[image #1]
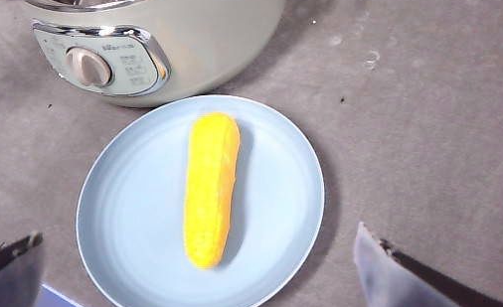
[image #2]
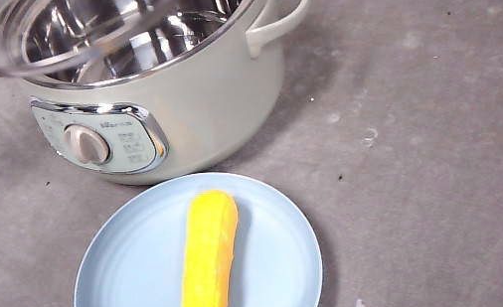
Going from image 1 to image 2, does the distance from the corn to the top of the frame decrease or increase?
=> Increase
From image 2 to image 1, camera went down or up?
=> Down
